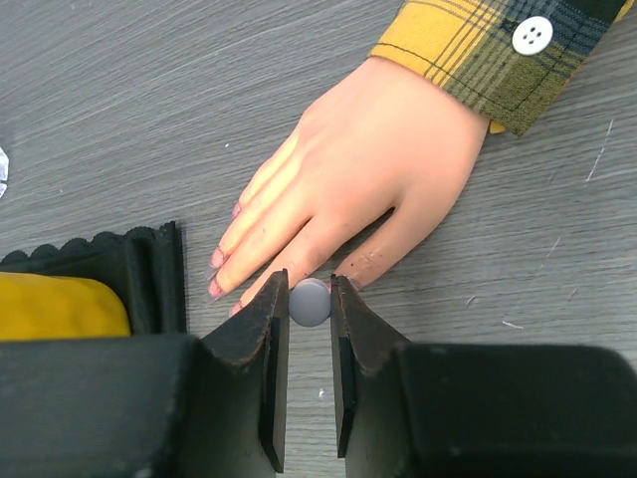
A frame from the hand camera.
point-to-point distance the grey table located at (x=119, y=90)–the nails located at (x=216, y=287) (metres) = 0.177
the small grey round-ended stick located at (x=310, y=304) depth (metres) = 0.127
depth to the point at (x=435, y=239) (metres) = 0.181
sensor-to-nails located at (x=216, y=287) distance (metres) = 0.213
depth gap the point at (x=119, y=57) vs the point at (x=439, y=314) (metres) = 0.112
estimated depth of the grey table located at (x=119, y=90) (metres) = 0.283
